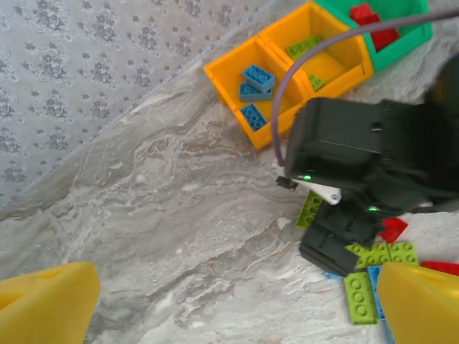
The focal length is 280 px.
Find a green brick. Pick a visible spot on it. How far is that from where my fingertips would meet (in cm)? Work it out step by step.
Where the fingertips would meet: at (236, 278), depth ≈ 9.3 cm
Green brick: at (361, 301), depth ≈ 36.9 cm
Forward = object depth − fingertip depth = 36.9 − 9.3 = 27.6 cm
Right of the fingertips ≈ 16.8 cm
Down from the fingertips ≈ 13.6 cm
Distance = √(forward² + right² + down²) = √(27.6² + 16.8² + 13.6²) = 35.1 cm
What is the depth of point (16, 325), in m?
0.06
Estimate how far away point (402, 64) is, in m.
0.51
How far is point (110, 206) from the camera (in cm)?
54.6
